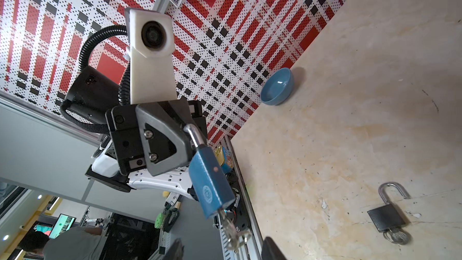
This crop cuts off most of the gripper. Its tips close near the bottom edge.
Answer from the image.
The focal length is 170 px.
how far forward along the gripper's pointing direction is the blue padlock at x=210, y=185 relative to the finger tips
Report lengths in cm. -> 2.0 cm
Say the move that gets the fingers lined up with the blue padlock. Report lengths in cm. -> Left by 0.4 cm / up by 2.5 cm
